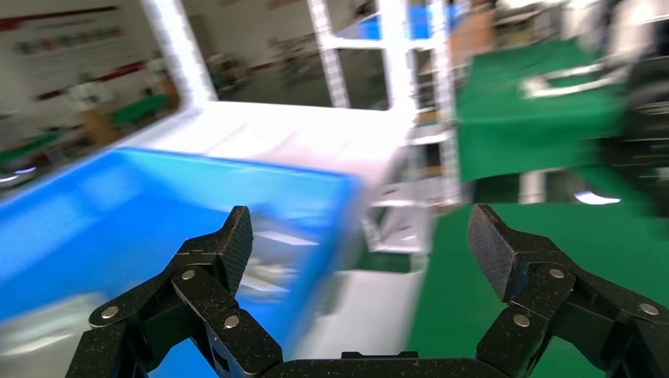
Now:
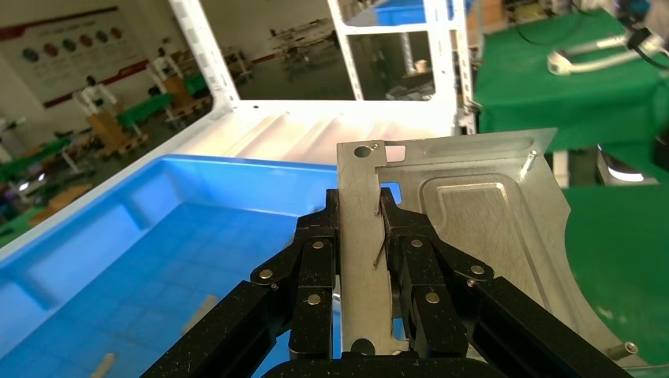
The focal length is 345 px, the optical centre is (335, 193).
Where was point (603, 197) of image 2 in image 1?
[557, 212]
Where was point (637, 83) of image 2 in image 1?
[602, 109]
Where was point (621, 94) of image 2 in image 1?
[587, 119]
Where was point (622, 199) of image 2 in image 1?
[572, 216]
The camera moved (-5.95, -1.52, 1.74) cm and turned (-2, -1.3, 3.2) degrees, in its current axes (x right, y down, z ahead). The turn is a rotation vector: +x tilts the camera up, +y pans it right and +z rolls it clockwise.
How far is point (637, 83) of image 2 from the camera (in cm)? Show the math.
Same point in image 1: (602, 109)
Lens distortion: small
Without the rotation = (602, 109) rotated by (2, 1.3, -3.2) degrees = (612, 79)
Parallax in x = 612 − 637 = -25 px
Pixels from centre = 612 − 335 = 277 px
Depth = (focal length × move right − pixels from centre × move ahead) / parallax = (345 × (-5.95) − 277 × 1.74) / (-25) = (-2052.75 − 481.98) / (-25) = -2534.73 / (-25) = 101.4 cm
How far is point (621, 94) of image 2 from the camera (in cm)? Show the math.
Same point in image 1: (587, 119)
Lens distortion: small
Without the rotation = (587, 119) rotated by (2, 1.3, -3.2) degrees = (597, 90)
Parallax in x = 597 − 621 = -24 px
Pixels from centre = 597 − 335 = 262 px
Depth = (focal length × move right − pixels from centre × move ahead) / parallax = (345 × (-5.95) − 262 × 1.74) / (-24) = (-2052.75 − 455.88) / (-24) = -2508.63 / (-24) = 104.5 cm
